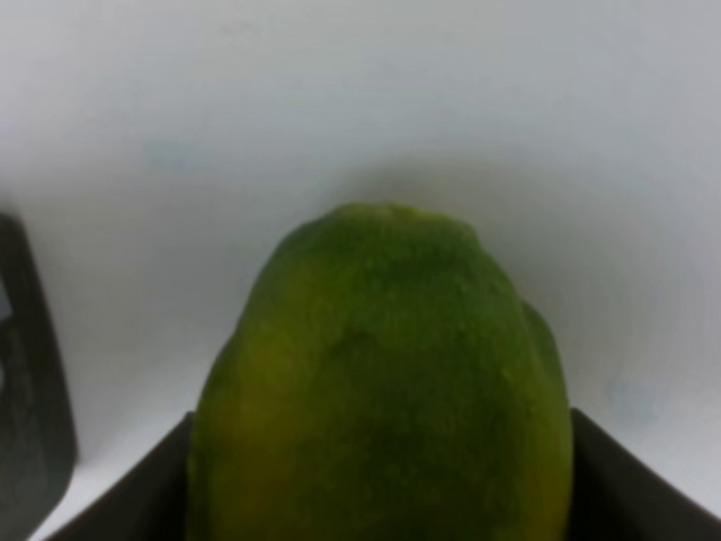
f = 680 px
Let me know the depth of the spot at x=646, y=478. From where the picture was taken, the spot at x=646, y=478 is about 3.6 inches away.
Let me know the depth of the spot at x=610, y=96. From where the picture was taken, the spot at x=610, y=96 is about 5.2 inches away.
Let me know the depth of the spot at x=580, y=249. From where the picture was taken, the spot at x=580, y=249 is about 5.5 inches away.
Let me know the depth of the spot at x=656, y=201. From where the picture was taken, the spot at x=656, y=201 is about 5.3 inches away.
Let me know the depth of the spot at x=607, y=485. From where the picture was taken, the spot at x=607, y=485 is about 3.6 inches away.
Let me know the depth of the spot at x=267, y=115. From where the picture was taken, the spot at x=267, y=115 is about 5.3 inches away.
